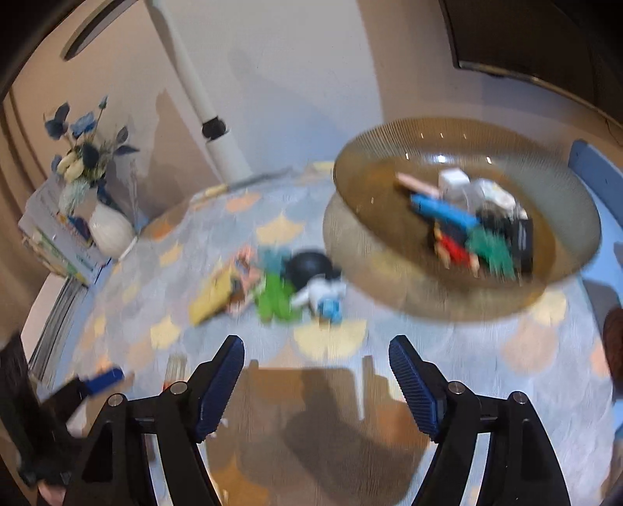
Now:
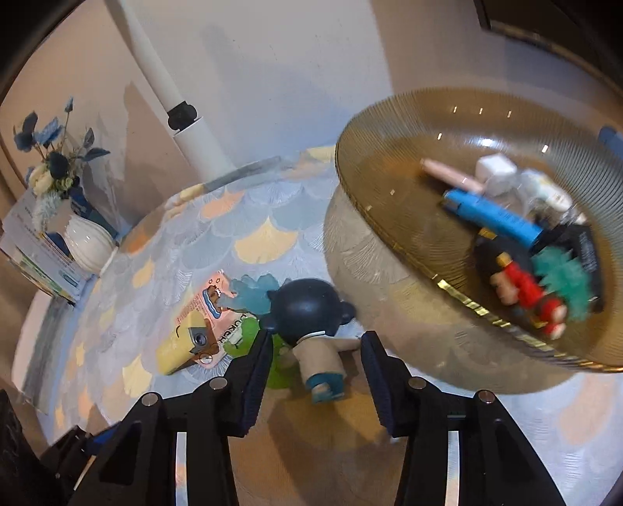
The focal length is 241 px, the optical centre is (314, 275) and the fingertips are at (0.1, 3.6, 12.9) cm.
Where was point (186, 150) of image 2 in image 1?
[215, 155]
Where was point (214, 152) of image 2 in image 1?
[238, 159]
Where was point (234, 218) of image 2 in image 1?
[255, 212]
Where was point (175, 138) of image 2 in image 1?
[206, 145]
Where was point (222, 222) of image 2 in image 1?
[245, 215]
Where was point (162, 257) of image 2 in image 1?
[190, 241]
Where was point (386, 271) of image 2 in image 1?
[366, 246]
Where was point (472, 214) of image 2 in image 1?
[429, 212]
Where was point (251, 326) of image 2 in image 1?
[273, 279]
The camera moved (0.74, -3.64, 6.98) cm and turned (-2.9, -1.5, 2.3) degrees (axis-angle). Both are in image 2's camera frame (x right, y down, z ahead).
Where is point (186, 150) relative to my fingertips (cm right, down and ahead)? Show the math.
Same point in image 1: (215, 155)
Lens distortion: too large to triangulate
Depth: about 22.5 cm
Right of the camera: about -15.1 cm
Down from the camera: about -14.7 cm
Offset = (right, down, depth) - fingertips = (-15.1, -14.7, 22.5) - (0.1, 3.6, 12.9) = (-15.2, -18.3, 9.6) cm
Would closing now pinch that exact spot? no
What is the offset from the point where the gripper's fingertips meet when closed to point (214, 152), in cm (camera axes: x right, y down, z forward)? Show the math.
Same point in image 1: (238, 159)
Lens distortion: too large to triangulate
Depth: about 24.0 cm
Right of the camera: about -11.9 cm
Down from the camera: about -14.5 cm
Offset = (right, down, depth) - fingertips = (-11.9, -14.5, 24.0) - (0.1, 3.6, 12.9) = (-12.0, -18.1, 11.1) cm
Would closing now pinch that exact spot? no
